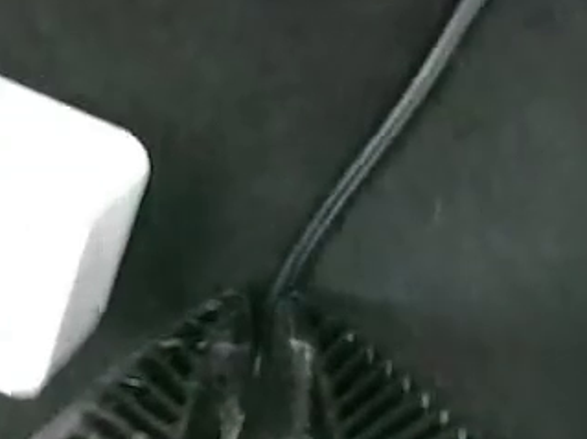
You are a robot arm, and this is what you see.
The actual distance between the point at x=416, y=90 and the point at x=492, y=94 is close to 10 mm.
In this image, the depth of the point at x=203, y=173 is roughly 113 mm.
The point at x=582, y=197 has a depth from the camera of 113 mm.
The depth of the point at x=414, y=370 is 126 mm.
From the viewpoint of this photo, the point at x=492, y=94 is 107 mm away.
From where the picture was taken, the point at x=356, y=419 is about 103 mm away.
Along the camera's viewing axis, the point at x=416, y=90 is 107 mm out.
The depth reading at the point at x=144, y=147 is 112 mm.
